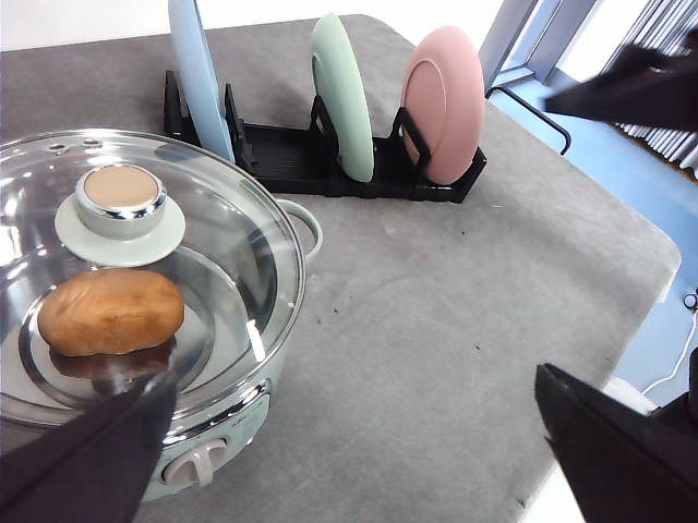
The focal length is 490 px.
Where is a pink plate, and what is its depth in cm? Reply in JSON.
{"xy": [444, 86], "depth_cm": 59.7}
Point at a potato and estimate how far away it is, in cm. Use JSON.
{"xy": [107, 311], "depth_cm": 33.7}
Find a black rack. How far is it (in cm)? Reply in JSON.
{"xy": [291, 160], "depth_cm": 66.3}
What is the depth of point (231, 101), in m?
0.60
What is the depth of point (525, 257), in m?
0.70
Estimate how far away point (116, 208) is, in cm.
27.6
